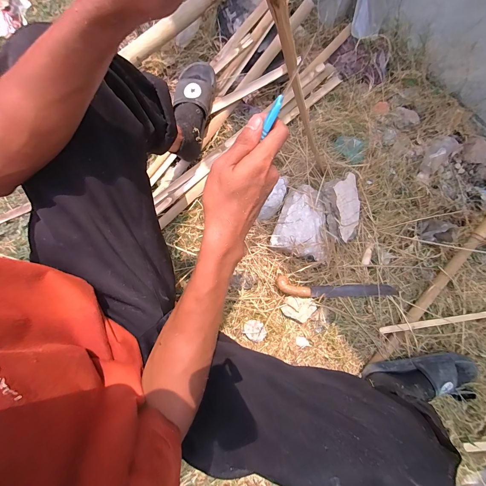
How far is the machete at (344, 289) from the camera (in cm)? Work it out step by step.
Opposite edges: (275, 284), (397, 294)
Physical size ≈ 33.0 cm
Size in the image = √((397 − 275)² + (294 − 284)²) = 122 px
Focal length ≈ 260 px
Depth = focal length × physical size ÷ size in the image = 260 × 33.0 ÷ 122 = 70.3 cm
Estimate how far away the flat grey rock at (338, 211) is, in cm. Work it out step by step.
Opposite edges: (335, 179), (346, 242)
Physical size ≈ 17.6 cm
Size in the image = √((346 − 335)² + (242 − 179)²) = 64 px
Depth = focal length × physical size ÷ size in the image = 260 × 17.6 ÷ 64 = 71.5 cm
